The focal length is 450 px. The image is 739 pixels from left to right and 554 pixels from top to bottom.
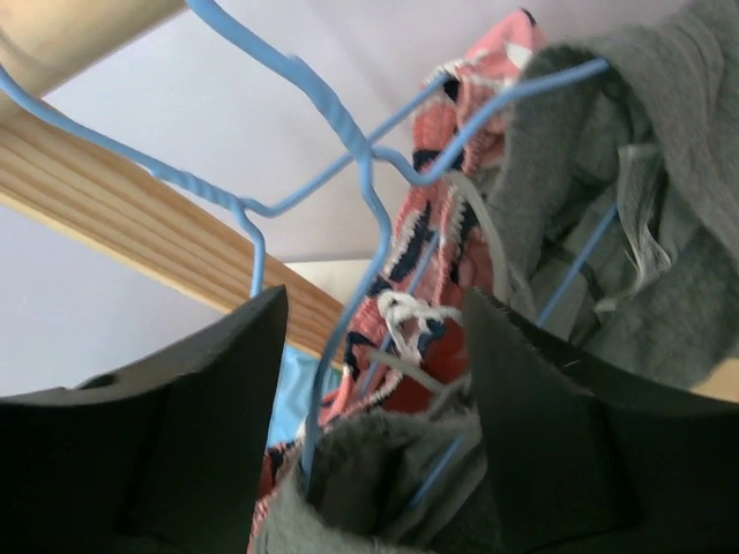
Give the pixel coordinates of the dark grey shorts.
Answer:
(693, 173)

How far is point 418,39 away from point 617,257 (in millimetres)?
237

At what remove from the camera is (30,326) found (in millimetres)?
669

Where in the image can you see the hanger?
[298, 73]

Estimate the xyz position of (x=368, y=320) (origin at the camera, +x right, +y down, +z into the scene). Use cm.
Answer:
(-0.2, 2.0, 25.6)

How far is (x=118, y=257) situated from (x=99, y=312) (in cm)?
63.2

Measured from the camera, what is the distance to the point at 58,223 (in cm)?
19.7

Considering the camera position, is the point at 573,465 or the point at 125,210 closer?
the point at 573,465

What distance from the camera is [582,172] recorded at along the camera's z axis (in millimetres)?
220

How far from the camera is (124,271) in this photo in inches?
31.19

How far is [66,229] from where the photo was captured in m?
0.201

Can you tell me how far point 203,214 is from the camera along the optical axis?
256 mm

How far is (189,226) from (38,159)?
7.8cm

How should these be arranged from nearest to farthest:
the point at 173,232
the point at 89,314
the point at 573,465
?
the point at 573,465 → the point at 173,232 → the point at 89,314

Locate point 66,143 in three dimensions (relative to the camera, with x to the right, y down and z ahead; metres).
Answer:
(-0.135, -0.063, 0.193)

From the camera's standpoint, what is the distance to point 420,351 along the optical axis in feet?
0.771

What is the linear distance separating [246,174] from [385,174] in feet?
0.550

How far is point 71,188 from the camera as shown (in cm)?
19.8

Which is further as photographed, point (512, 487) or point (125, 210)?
point (125, 210)
